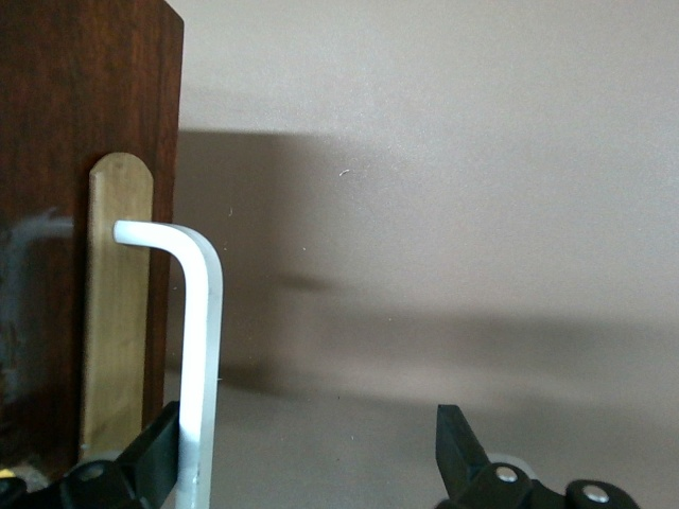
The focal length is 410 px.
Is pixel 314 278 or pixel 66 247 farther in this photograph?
pixel 314 278

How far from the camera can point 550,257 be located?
245mm

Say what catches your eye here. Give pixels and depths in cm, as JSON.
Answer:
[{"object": "white handle bar", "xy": [201, 350], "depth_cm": 12.3}]

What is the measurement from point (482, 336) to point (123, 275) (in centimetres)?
20.2

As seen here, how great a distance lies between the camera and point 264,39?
26.3 centimetres

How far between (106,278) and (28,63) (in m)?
0.07

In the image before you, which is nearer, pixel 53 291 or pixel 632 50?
pixel 53 291

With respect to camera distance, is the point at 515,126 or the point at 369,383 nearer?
the point at 515,126

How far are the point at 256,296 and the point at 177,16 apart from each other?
0.17 meters

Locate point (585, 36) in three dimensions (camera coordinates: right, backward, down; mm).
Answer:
(139, -234, -128)

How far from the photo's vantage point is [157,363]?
16.9cm

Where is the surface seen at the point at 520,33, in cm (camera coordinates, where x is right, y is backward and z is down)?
(10.4, -23.9, -13.3)

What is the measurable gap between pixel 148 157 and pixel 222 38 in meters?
0.15

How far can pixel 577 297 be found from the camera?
244 millimetres

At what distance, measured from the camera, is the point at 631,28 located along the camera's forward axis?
23.0 centimetres

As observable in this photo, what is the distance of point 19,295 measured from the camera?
0.12m

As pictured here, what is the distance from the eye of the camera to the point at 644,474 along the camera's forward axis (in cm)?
24.5

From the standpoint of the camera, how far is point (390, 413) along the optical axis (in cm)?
26.8
